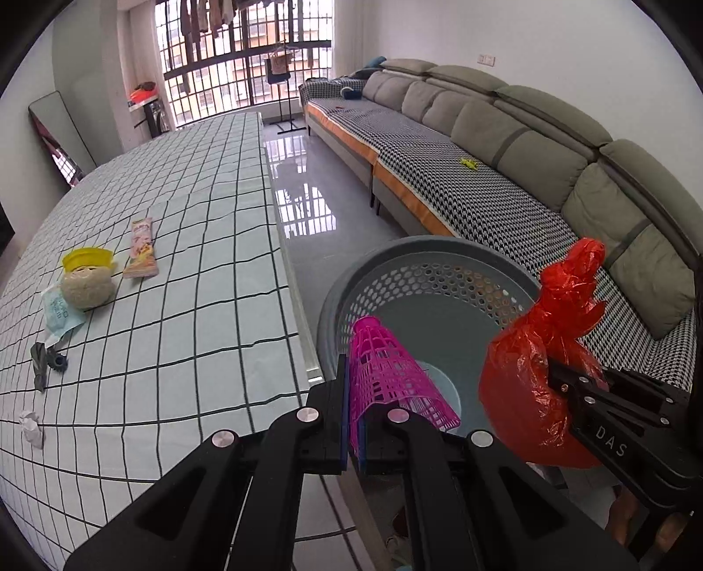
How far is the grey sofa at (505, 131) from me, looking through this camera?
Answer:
1009 mm
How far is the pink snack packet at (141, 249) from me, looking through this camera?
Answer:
236 mm
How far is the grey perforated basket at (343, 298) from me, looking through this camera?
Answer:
253 mm
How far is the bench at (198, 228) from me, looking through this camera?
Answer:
279 mm
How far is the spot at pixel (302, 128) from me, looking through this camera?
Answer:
2731 mm
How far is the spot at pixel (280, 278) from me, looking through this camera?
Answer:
227 mm
